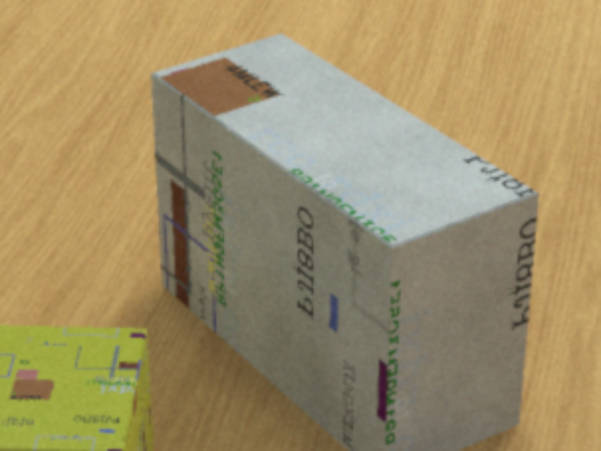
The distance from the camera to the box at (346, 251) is 24 in.
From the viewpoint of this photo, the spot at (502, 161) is 33 in away.
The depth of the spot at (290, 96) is 27 in.
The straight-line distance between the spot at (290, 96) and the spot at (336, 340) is 4 in.
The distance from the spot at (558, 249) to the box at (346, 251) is 7 in.
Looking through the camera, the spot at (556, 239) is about 31 in away.
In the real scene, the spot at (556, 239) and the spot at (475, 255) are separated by 7 in, point to point.
